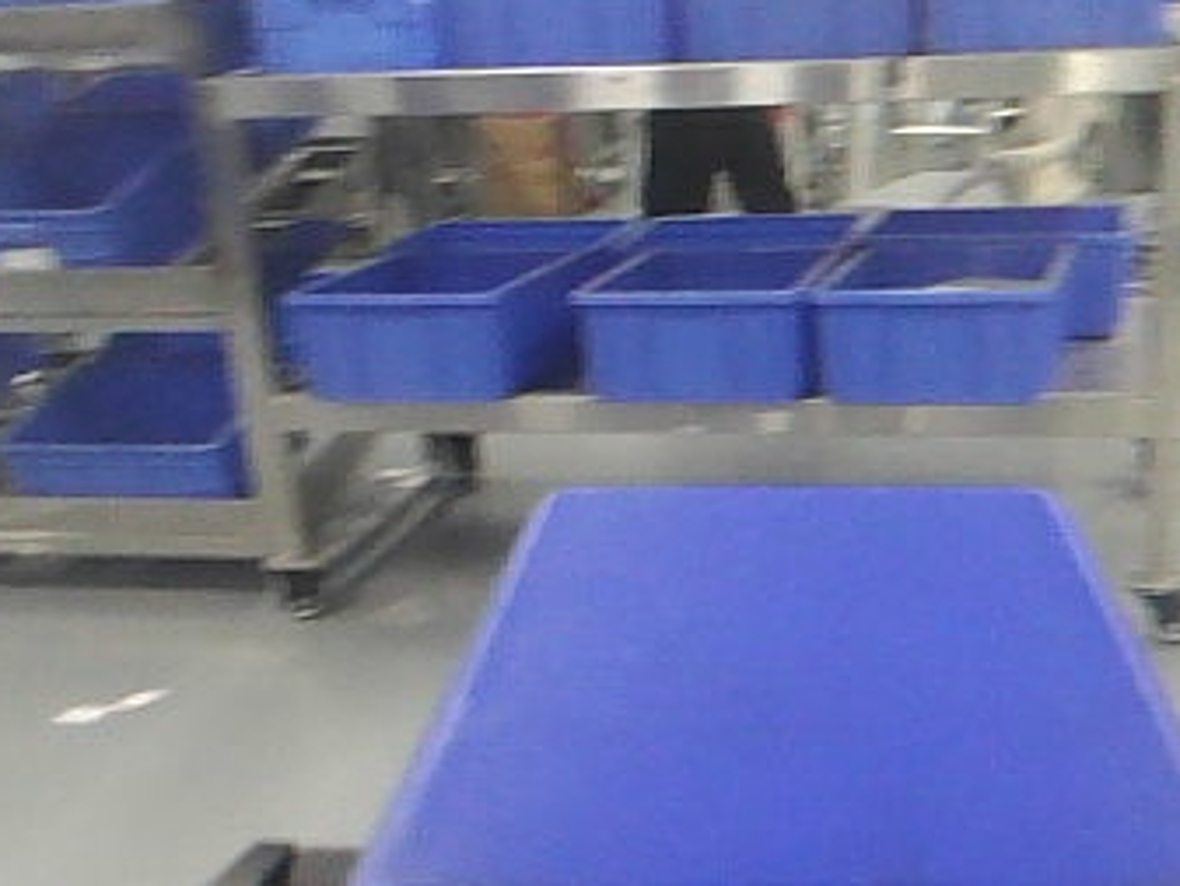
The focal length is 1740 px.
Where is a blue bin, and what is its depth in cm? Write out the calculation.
Position in the image: (922, 320)
Edges: (821, 322), (1066, 322)
Apparent span = 1066 − 821 = 245 px
Physical span ≈ 32.7 cm
Distance = focal length × physical span / apparent span = 1740 × 32.7 / 245 = 232.2 cm
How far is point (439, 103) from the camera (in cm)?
243.0
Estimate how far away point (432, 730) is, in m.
0.097
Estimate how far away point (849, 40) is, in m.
2.310
